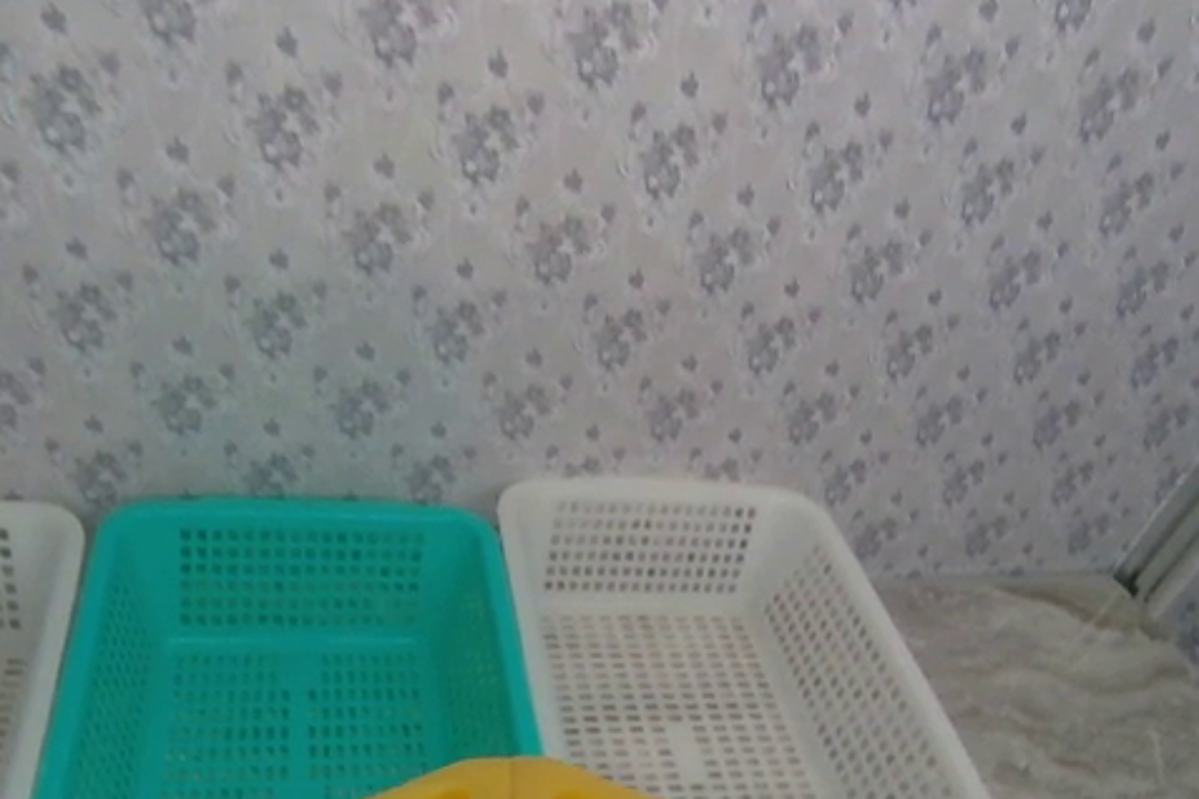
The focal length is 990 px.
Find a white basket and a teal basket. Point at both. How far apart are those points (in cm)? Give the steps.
White basket: at (720, 664), depth ≈ 75.9 cm
Teal basket: at (277, 659), depth ≈ 70.0 cm
Offset in the image plane ≈ 32.8 cm
Depth offset = 75.9 - 70.0 = 5.9 cm
Total distance = √(offset in the image plane² + depth offset²) = √(32.8² + 5.9²) = 33.3 cm
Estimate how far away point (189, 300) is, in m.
0.61
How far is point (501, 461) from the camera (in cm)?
73.6
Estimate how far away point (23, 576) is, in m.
0.65
